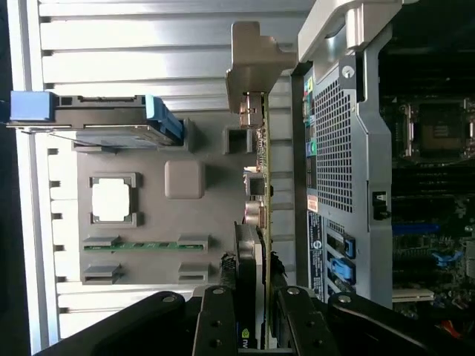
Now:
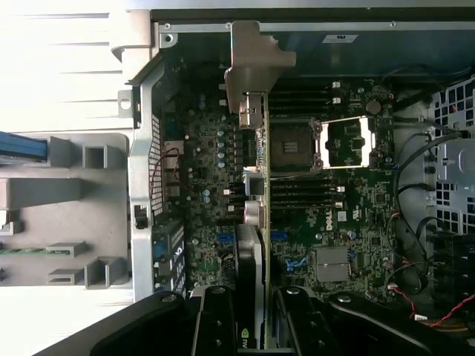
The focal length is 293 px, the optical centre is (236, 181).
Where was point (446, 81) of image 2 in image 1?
out of view
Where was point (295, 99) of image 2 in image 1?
[448, 78]
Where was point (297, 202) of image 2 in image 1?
[447, 191]
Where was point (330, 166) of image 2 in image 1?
out of view
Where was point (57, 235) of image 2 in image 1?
[181, 228]
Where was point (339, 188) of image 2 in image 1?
out of view
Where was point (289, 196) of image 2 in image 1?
[437, 185]
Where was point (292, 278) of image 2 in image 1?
[439, 274]
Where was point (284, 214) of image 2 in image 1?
[432, 204]
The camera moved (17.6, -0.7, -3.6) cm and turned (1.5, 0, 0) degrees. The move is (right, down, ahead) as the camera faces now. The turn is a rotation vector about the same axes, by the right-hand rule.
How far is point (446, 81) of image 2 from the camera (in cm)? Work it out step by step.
In image 1: out of view, so can't triangulate
Estimated depth ≈ 38.2 cm
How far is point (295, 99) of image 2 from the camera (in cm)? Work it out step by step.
In image 1: (448, 78)
Lens distortion: small
Without the rotation = (448, 78) rotated by (-1.5, 0, 0) degrees = (446, 87)
Parallax in x = 446 − 295 = 151 px
Pixels from centre = 446 − 236 = 210 px
Depth = (focal length × move right − pixels from centre × move ahead) / parallax = (293 × 17.6 − 210 × (-3.6)) / 151 = (5156.8 − (-756)) / 151 = 5912.8 / 151 = 39.2 cm
